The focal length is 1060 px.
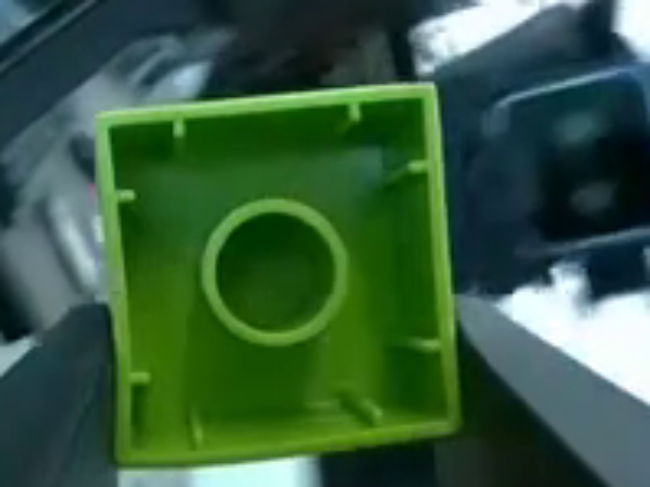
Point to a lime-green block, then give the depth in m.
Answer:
[279,272], 0.098 m

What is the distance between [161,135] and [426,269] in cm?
2.7

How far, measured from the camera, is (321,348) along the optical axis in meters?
0.100

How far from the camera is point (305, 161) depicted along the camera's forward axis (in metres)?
0.099

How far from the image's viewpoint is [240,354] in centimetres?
9.8

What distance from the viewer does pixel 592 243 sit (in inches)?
11.34

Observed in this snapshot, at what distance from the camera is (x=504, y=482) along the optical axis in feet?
0.283

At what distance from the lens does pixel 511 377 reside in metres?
0.089

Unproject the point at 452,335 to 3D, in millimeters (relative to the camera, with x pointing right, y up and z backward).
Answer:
(11, -8, -97)

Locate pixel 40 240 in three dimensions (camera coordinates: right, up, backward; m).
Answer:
(-0.303, 0.004, -1.098)

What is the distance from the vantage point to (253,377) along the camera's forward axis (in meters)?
0.098

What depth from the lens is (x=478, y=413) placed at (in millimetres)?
91

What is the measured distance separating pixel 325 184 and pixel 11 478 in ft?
0.141
